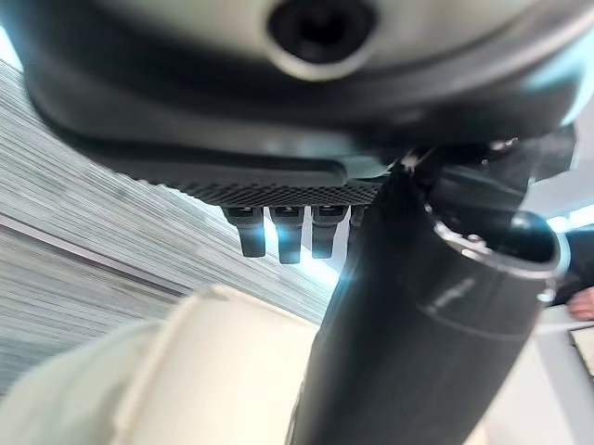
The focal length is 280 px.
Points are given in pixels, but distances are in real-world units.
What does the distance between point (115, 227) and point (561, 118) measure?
74.2 cm

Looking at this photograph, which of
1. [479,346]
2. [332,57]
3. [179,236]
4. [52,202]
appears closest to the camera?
[332,57]

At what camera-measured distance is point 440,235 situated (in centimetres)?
6.4

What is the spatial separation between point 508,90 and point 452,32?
15 millimetres

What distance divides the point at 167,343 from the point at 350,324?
0.23m

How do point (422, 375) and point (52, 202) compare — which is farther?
point (52, 202)

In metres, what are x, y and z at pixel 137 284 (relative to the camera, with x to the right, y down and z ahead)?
(-0.387, 0.115, 0.635)

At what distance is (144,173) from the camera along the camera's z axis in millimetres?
68

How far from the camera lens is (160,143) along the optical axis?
61 mm

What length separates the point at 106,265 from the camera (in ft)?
1.96

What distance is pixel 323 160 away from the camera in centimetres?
6.6

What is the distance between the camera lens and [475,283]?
2.47 inches

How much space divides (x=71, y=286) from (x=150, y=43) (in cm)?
67.5

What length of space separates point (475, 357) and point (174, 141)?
3.47 inches

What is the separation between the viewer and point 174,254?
709mm

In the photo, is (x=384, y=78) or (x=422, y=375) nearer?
(x=384, y=78)

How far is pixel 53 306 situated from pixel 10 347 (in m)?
0.08

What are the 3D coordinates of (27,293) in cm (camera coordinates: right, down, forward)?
(-49.9, 10.7, 49.3)

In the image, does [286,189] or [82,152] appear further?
[286,189]

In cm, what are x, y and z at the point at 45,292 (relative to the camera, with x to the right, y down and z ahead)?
(-48.5, 10.9, 51.2)

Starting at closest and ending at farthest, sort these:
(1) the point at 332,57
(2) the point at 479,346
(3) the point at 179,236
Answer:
(1) the point at 332,57 → (2) the point at 479,346 → (3) the point at 179,236

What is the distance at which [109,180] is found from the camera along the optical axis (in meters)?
0.62

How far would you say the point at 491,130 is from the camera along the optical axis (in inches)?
2.23
